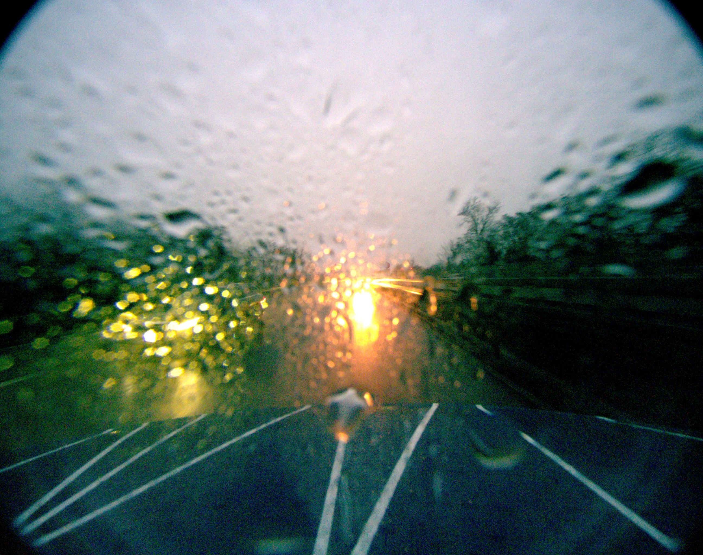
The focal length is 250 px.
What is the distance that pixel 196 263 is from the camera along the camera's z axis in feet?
74.9

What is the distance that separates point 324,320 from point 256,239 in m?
30.0

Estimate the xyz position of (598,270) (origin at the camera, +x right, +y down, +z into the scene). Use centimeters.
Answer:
(1956, -76, 1966)

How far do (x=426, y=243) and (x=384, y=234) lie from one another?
2745cm

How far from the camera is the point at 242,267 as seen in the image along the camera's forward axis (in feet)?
99.5

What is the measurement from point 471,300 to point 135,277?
67.9ft

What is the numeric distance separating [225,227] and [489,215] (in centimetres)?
4391

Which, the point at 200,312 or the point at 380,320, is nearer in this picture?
the point at 200,312

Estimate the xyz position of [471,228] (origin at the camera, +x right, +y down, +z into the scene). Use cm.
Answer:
(2245, -977, 4656)

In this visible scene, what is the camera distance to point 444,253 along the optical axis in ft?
197

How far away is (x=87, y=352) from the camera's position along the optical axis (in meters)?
6.33

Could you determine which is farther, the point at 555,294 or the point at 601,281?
the point at 601,281

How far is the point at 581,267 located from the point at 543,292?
22417mm

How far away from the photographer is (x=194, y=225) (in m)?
20.3

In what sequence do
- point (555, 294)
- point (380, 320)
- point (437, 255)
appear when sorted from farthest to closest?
point (437, 255) > point (380, 320) > point (555, 294)

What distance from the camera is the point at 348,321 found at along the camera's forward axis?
31.0 ft

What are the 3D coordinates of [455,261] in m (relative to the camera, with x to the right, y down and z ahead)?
(24.41, -4.54, 58.78)

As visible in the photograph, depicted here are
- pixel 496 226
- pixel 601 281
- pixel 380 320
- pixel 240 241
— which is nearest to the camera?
pixel 380 320

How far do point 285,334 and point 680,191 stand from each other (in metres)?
31.3

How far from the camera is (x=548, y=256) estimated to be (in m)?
28.6

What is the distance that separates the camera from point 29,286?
31.5ft

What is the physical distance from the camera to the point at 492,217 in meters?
45.1

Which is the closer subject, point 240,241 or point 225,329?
point 225,329
